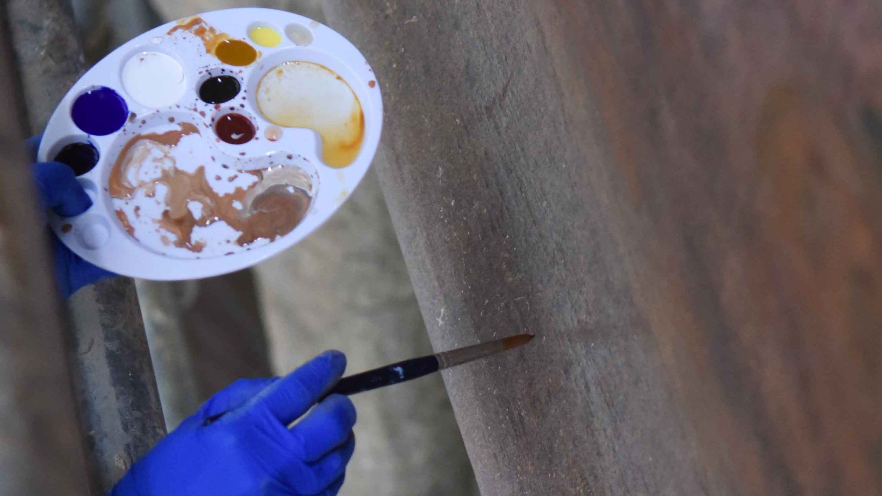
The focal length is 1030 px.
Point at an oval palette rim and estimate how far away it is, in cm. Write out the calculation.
Location: (326, 198)
Opposite edges: (88, 260), (364, 57)
Apparent span = √((364 − 88)² + (260 − 57)²) = 343 px
True span ≈ 23.0 cm
Depth = focal length × true span / apparent span = 1030 × 23.0 / 343 = 69.1 cm
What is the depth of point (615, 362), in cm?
65.1
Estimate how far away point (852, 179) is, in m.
0.46
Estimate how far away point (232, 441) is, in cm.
68.9
